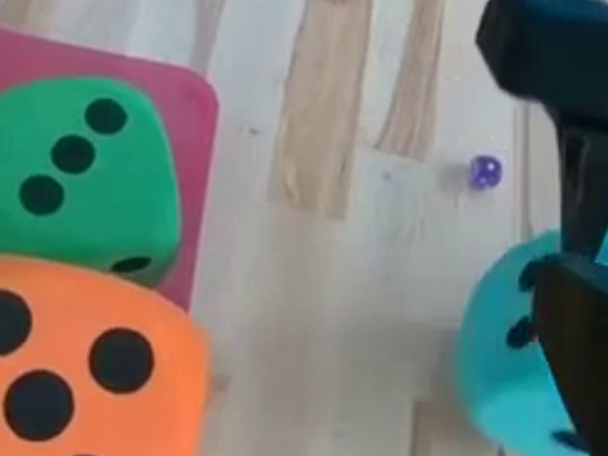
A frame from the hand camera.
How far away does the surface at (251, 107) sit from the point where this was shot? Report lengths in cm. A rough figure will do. 43
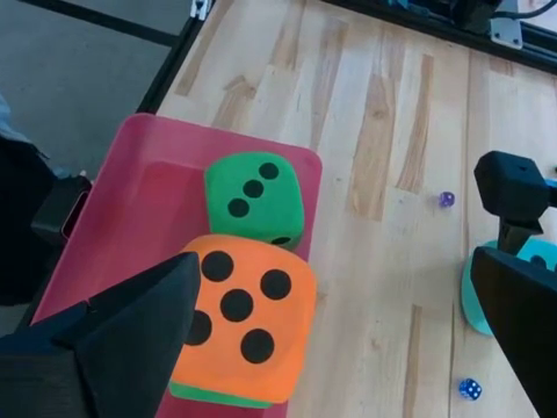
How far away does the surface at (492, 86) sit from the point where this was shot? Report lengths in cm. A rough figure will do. 52
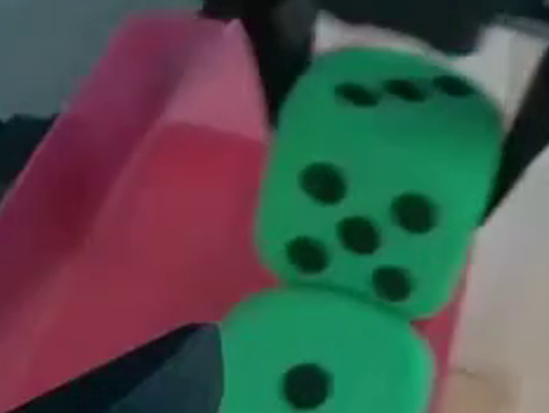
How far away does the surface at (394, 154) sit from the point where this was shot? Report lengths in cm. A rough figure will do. 27
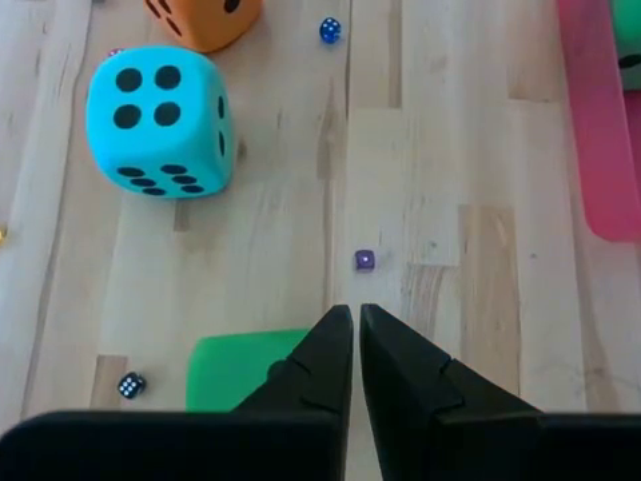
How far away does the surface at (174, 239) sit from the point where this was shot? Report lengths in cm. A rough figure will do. 33
